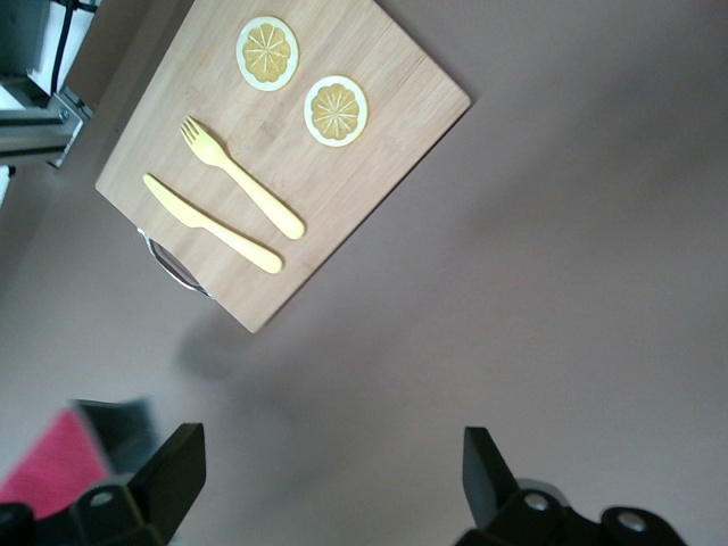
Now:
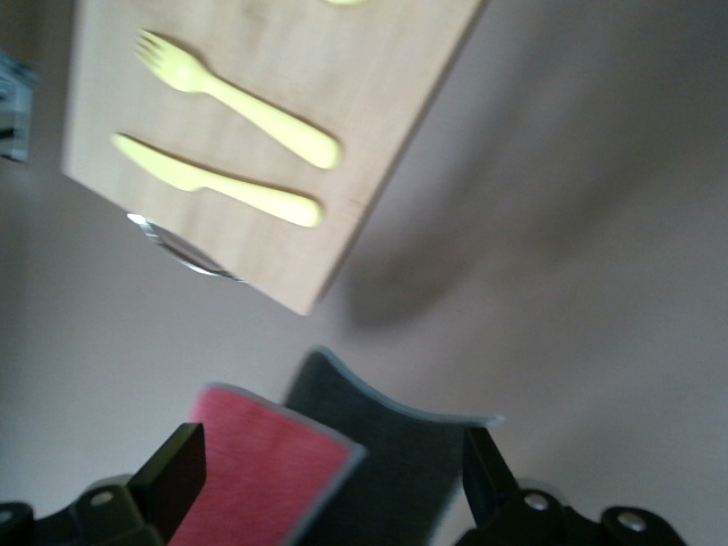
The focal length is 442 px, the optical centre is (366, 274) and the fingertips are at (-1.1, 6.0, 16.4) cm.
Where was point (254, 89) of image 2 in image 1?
[256, 175]
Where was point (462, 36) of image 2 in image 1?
[395, 186]
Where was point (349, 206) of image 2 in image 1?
[302, 266]
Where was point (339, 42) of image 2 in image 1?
[319, 165]
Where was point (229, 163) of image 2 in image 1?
[225, 216]
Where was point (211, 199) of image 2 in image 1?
[204, 236]
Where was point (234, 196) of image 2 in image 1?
[223, 239]
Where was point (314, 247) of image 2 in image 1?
[271, 287]
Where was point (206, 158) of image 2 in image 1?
[209, 209]
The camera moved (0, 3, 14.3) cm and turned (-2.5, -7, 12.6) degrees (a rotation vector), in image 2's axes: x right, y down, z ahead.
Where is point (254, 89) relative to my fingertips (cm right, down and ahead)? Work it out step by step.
In image 1: (256, 175)
Lens distortion: small
Without the rotation = (256, 175) rotated by (2.5, 7, -12.6) degrees = (290, 178)
Disparity in y = 178 − 89 = 89 px
Pixels from centre = 178 − 274 = -96 px
Depth = (focal length × move down − pixels from centre × move ahead) ÷ disparity = (442 × 3 − (-96) × 14.3) ÷ 89 = (1326 − (-1372.8)) ÷ 89 = 2698.8 ÷ 89 = 30.3 cm
Right of the camera ≈ -7.8 cm
Down from the camera ≈ -12.8 cm
Offset = (right, down, depth) − fingertips = (-7.8, -12.8, 30.3) − (-1.1, 6.0, 16.4) = (-6.7, -18.8, 13.9) cm
Between the fingers? no
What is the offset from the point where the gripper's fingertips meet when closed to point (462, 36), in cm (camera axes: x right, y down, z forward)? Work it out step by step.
In image 1: (395, 186)
Lens distortion: small
Without the rotation = (395, 186) rotated by (2.5, 7, -12.6) degrees = (427, 154)
Disparity in y = 154 − 36 = 118 px
Pixels from centre = 154 − 274 = -120 px
Depth = (focal length × move down − pixels from centre × move ahead) ÷ disparity = (442 × 3 − (-120) × 14.3) ÷ 118 = (1326 − (-1716)) ÷ 118 = 3042 ÷ 118 = 25.8 cm
Right of the camera = (x − centre x) × depth ÷ focal length = (462 − 366) × 25.8 ÷ 442 = 5.6 cm
Down from the camera = (y − centre y) × depth ÷ focal length = (36 − 274) × 25.8 ÷ 442 = -13.9 cm
Offset = (right, down, depth) − fingertips = (5.6, -13.9, 25.8) − (-1.1, 6.0, 16.4) = (6.7, -19.9, 9.4) cm
Between the fingers? no
